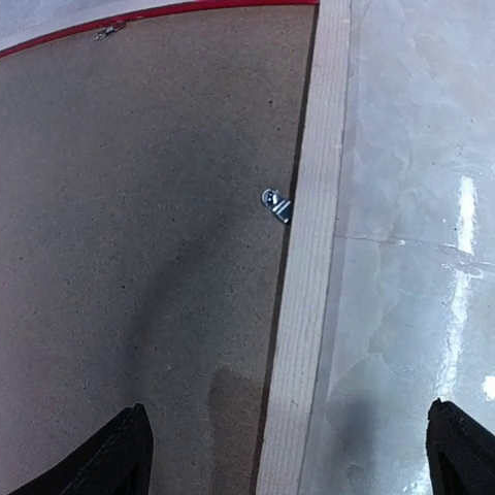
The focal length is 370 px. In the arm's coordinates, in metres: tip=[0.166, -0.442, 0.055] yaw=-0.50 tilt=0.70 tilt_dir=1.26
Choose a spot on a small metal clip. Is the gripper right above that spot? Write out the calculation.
Small metal clip: pixel (273, 200)
Spot straight below the gripper: (301, 403)
Error right in the picture ≈ -0.010 m
Error up in the picture ≈ 0.081 m
Picture right, in the arm's axes = (cos(yaw), sin(yaw)) = (cos(-0.50), sin(-0.50)) = (0.878, -0.479)
Picture up, in the arm's axes = (-sin(yaw), cos(yaw)) = (0.479, 0.878)
Move = error right × picture right + error up × picture up = -0.010 × (0.878, -0.479) + 0.081 × (0.479, 0.878) = (0.030, 0.076) m
Target = tip + move = (0.166, -0.442) + (0.030, 0.076) = (0.196, -0.366) m
Length of the move = √(0.030² + 0.076²) = 0.082 m
Lined up (within 0.02 m)? 0.082 ≥ 0.02, so no
